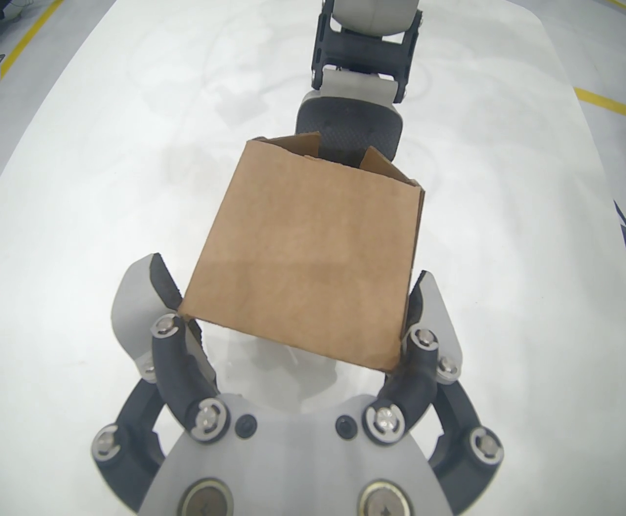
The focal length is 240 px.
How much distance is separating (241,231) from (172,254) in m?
0.106

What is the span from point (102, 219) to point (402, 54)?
0.736ft

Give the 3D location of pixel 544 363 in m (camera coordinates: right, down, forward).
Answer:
(0.184, 0.076, 0.161)

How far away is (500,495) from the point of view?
135mm

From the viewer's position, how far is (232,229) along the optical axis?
0.090m

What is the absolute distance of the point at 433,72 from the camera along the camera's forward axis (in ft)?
0.772

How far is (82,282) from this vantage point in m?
0.160

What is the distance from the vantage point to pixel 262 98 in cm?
21.3

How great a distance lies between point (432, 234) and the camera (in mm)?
184

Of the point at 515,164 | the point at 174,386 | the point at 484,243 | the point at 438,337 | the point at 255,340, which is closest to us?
the point at 174,386

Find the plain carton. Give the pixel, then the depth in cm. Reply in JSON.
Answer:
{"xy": [313, 235], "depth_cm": 9.1}

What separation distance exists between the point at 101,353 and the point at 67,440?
0.189 ft

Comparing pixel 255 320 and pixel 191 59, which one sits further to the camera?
pixel 191 59

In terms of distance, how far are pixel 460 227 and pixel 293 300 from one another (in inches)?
6.83

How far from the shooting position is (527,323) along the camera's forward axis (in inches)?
6.65

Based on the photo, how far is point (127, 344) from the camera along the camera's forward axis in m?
0.078

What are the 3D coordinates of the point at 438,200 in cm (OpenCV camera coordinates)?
(11.7, -5.2, 19.4)

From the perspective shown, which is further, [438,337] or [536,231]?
[536,231]
